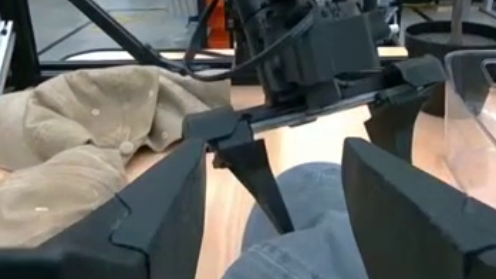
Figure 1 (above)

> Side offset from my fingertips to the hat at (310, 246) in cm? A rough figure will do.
Roughly 4 centimeters right for the hat at (310, 246).
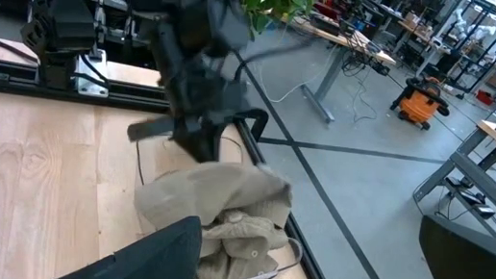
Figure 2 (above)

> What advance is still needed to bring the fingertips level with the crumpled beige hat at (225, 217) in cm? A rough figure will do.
Something like 22 centimeters.
